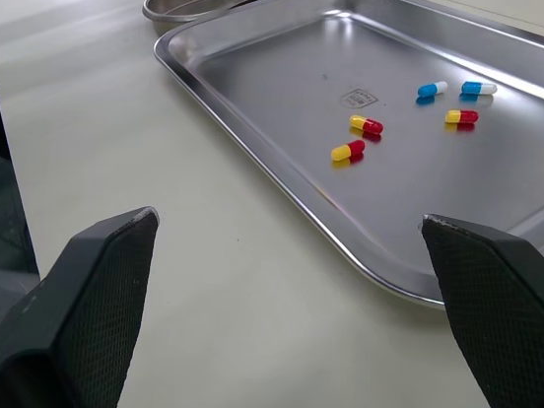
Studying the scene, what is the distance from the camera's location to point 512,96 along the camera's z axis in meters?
0.24

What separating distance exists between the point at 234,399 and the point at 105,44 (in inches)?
14.50

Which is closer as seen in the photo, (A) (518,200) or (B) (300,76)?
(A) (518,200)

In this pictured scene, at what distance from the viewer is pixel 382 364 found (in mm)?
137

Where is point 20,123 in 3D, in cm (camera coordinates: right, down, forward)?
(-19.4, -6.2, 28.7)

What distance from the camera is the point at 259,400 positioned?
5.30 inches

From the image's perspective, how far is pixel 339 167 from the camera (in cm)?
21.3

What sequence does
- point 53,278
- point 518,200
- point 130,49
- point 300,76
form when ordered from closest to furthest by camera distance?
point 53,278 < point 518,200 < point 300,76 < point 130,49

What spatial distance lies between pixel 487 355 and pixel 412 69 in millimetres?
243

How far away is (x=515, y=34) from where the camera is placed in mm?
248

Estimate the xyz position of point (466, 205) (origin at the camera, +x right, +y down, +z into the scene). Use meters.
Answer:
(0.092, 0.001, 0.184)

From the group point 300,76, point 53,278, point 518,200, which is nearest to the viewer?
point 53,278

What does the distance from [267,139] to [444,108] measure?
4.41 inches

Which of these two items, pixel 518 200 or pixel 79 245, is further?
pixel 518 200

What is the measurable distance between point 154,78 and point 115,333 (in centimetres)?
28.4

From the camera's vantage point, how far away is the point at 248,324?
155 millimetres

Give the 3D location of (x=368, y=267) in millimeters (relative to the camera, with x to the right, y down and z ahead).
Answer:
(34, 23, 139)

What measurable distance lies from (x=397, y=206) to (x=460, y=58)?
0.516 ft

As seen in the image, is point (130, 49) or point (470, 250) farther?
point (130, 49)

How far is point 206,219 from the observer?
197mm

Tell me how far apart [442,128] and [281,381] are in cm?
17.0

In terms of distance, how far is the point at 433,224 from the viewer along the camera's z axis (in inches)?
3.91

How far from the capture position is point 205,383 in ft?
0.46
